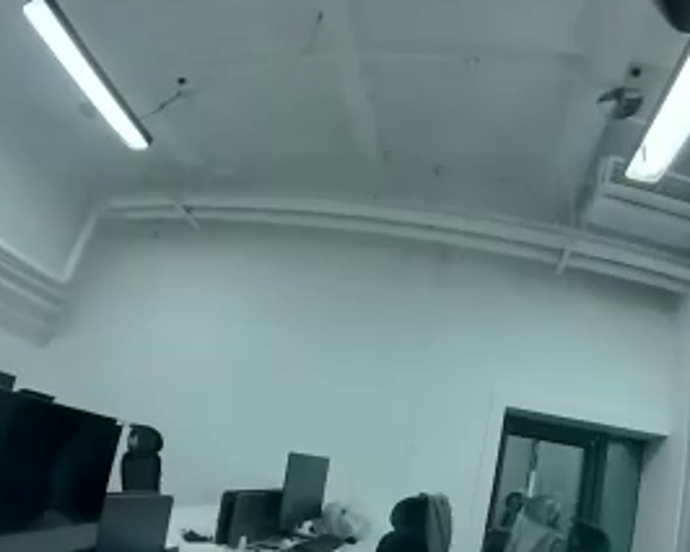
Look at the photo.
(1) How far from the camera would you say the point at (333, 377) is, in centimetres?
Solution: Close to 274.0 cm.
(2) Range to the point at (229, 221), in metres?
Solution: The depth is 3.682 m.
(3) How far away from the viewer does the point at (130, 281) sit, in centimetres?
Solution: Approximately 366.5 cm.
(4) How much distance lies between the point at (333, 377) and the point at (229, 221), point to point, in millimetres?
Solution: 1767 mm
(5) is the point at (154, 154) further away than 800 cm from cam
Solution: No
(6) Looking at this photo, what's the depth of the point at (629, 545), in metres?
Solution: I'd say 1.828 m.
